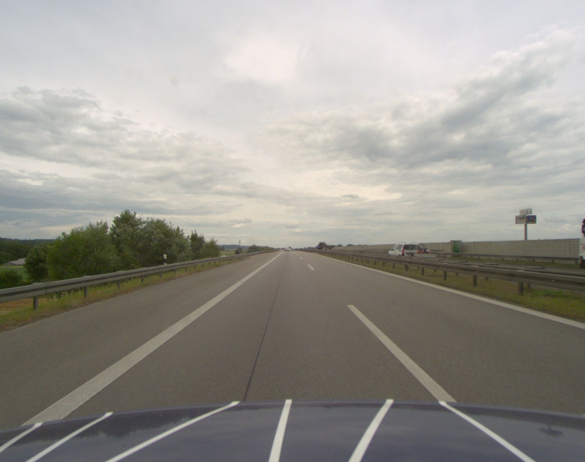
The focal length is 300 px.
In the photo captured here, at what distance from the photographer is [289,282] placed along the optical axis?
13.5m

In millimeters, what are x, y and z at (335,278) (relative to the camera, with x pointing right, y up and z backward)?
(2124, -2370, -14809)

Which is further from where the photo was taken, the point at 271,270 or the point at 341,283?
the point at 271,270

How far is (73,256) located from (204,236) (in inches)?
860

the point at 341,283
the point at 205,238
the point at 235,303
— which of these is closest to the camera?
the point at 235,303

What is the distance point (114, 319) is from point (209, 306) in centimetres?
236

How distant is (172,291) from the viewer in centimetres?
1180

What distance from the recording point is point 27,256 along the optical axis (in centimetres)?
6362

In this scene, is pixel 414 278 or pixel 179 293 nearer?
pixel 179 293

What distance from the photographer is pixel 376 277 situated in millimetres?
14686

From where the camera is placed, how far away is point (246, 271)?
2060cm

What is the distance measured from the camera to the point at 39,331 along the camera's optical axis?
20.2 ft

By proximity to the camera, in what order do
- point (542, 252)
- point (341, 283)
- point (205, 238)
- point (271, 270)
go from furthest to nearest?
point (205, 238) > point (542, 252) > point (271, 270) > point (341, 283)

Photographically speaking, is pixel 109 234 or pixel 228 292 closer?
pixel 228 292

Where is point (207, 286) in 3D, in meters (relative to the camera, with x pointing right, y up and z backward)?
(-3.78, -2.45, -13.05)

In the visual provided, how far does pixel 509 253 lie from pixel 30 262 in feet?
279

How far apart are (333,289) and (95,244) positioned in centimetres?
1763

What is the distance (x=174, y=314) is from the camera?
753 cm

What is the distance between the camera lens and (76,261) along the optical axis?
18.2m

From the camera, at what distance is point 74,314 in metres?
7.77

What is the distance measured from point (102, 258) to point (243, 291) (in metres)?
13.3

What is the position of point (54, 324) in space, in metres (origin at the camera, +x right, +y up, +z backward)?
(-5.59, -2.19, -6.82)

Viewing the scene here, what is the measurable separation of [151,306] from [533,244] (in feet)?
111
